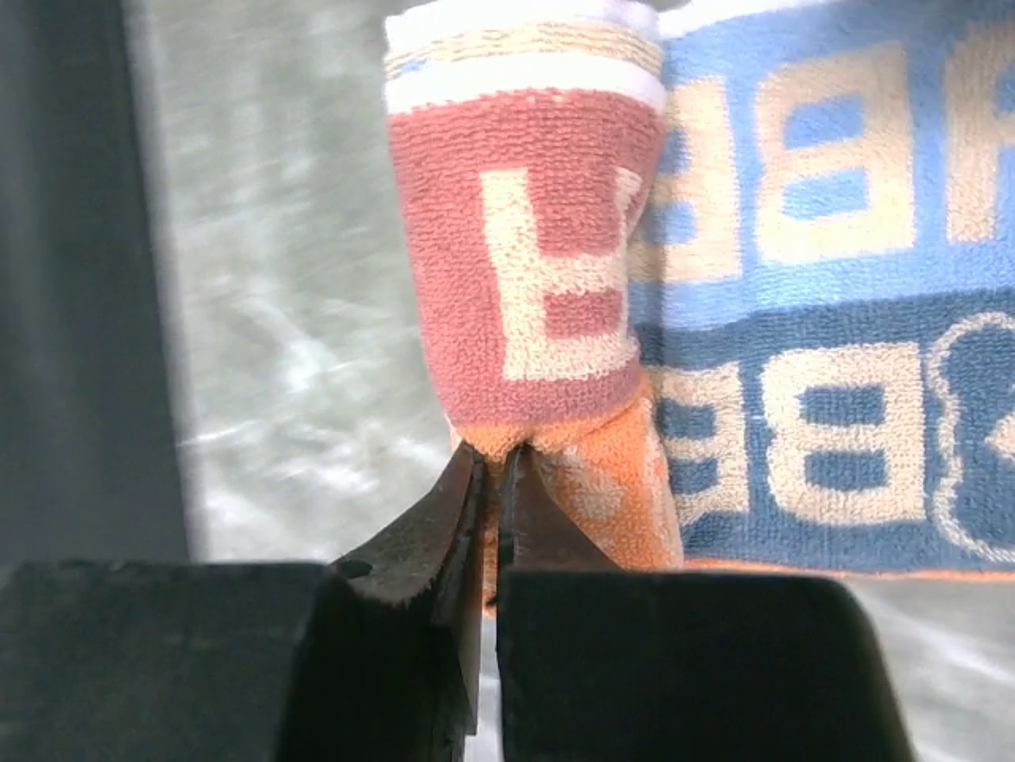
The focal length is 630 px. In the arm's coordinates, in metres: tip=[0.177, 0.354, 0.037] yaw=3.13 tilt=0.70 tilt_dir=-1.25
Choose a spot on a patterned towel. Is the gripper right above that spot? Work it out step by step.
Patterned towel: pixel (819, 300)
Spot straight below the gripper: (527, 424)
Offset right in the image ≈ 0.072 m
Offset up in the image ≈ 0.036 m
Image right, in the arm's axes = (cos(yaw), sin(yaw)) = (cos(3.13), sin(3.13)) = (-1.000, 0.012)
Image up, in the arm's axes = (-sin(yaw), cos(yaw)) = (-0.012, -1.000)
Move = offset right × image right + offset up × image up = 0.072 × (-1.000, 0.012) + 0.036 × (-0.012, -1.000) = (-0.072, -0.035) m
Goal = tip + move = (0.177, 0.354) + (-0.072, -0.035) = (0.105, 0.319) m
Distance to move = √((-0.072)² + (-0.035)²) = 0.080 m
Lined up (within 0.02 m)? 0.080 ≥ 0.02, so no
